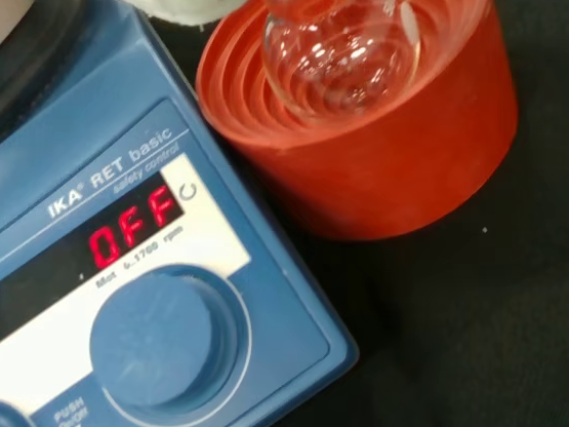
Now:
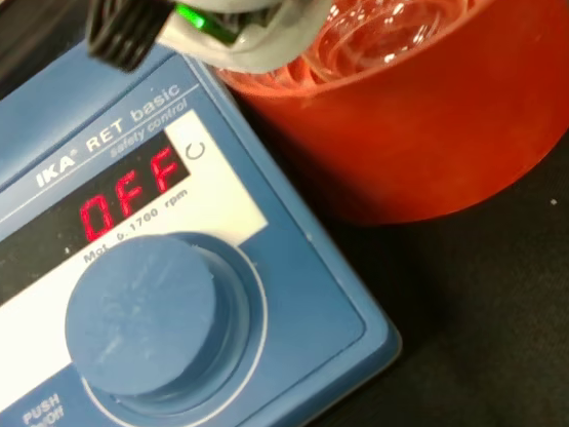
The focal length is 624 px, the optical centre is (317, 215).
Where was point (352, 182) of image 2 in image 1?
[319, 209]
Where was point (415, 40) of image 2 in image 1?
[374, 80]
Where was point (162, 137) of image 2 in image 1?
[158, 177]
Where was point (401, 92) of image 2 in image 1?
[360, 148]
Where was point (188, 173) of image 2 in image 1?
[182, 212]
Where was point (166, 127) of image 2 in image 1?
[161, 168]
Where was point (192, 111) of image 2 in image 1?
[183, 154]
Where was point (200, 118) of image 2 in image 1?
[191, 161]
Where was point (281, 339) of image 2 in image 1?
[263, 356]
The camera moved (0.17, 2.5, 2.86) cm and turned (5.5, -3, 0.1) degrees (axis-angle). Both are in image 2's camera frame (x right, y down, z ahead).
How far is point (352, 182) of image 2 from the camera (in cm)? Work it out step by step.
In image 1: (319, 209)
Lens distortion: small
Corrected for the turn = (319, 209) rotated by (-5.5, 3, -0.1) degrees = (352, 269)
Disparity in y = 269 - 182 = 87 px
Pixels from centre = 269 - 215 = 54 px
Depth = (focal length × move down - pixels from centre × move ahead) / disparity = (624 × 2.5 - 54 × 2.86) / 87 = (1560 - 154.44) / 87 = 1405.56 / 87 = 16.2 cm
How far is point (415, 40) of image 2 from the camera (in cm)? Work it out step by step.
In image 1: (374, 80)
Lens distortion: small
Corrected for the turn = (374, 80) rotated by (-5.5, 3, -0.1) degrees = (406, 141)
Disparity in y = 141 - 40 = 101 px
Pixels from centre = 141 - 215 = -74 px
Depth = (focal length × move down - pixels from centre × move ahead) / disparity = (624 × 2.5 - (-74) × 2.86) / 101 = (1560 - (-211.64)) / 101 = 1771.64 / 101 = 17.5 cm
